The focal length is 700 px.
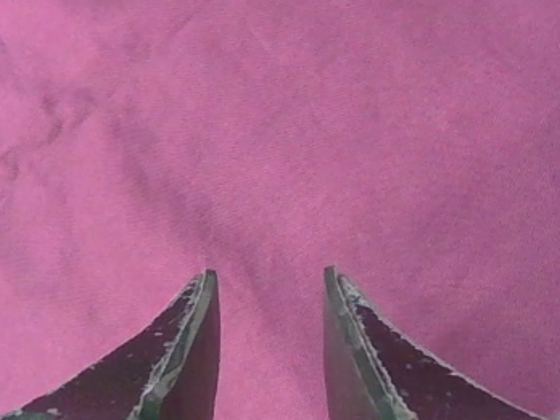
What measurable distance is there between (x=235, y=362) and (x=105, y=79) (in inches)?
4.34

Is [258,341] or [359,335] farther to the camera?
[258,341]

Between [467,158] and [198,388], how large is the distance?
11.5 centimetres

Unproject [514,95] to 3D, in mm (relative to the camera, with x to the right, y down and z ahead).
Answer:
(63, -31, 188)

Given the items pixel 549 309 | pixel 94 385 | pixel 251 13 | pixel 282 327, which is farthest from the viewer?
pixel 251 13

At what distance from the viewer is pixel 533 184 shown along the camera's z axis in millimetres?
182

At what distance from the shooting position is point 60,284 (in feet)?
0.77

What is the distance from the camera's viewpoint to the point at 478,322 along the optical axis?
181 millimetres

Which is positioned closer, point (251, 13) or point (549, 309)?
point (549, 309)

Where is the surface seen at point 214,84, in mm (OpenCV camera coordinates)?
(-21, -41, 226)

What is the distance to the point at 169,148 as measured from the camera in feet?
0.75

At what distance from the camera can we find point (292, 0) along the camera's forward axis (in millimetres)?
221

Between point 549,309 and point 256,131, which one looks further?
point 256,131

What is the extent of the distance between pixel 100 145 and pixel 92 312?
0.06m

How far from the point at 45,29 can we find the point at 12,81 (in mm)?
23

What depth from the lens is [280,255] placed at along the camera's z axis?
20.6 cm

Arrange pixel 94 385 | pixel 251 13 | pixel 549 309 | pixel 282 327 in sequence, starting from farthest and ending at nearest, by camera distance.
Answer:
1. pixel 251 13
2. pixel 282 327
3. pixel 549 309
4. pixel 94 385

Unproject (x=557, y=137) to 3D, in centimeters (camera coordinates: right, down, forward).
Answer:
(7.2, -1.9, 18.1)

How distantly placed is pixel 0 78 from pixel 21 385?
11.6 cm

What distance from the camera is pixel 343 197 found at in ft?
0.66

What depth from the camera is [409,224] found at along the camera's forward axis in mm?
193

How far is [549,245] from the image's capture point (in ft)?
0.58

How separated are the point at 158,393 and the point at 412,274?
0.12 metres
